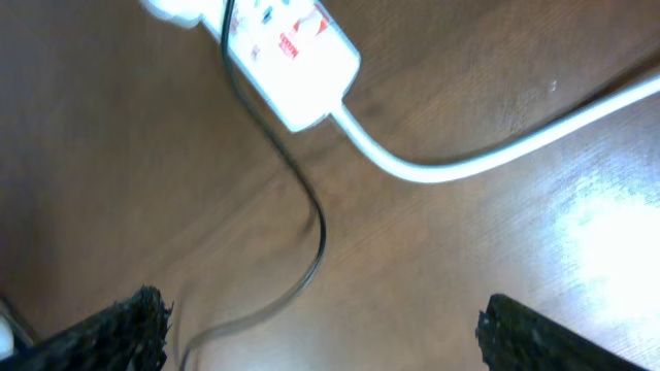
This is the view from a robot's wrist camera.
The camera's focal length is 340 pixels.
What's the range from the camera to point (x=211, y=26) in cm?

From the lens, point (x=211, y=26) is about 23.6 centimeters away.

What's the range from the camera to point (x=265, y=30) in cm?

From the lens, point (x=265, y=30) is about 22.9 centimeters away.

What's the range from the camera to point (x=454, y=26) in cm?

From the lens, point (x=454, y=26) is about 23.1 centimeters away.

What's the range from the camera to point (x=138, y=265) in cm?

From the lens, point (x=138, y=265) is about 31.9 centimeters away.

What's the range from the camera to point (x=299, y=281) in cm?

From the lens, point (x=299, y=281) is about 29.2 centimeters away.

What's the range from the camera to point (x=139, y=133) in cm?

From the lens, point (x=139, y=133) is about 29.3 centimeters away.

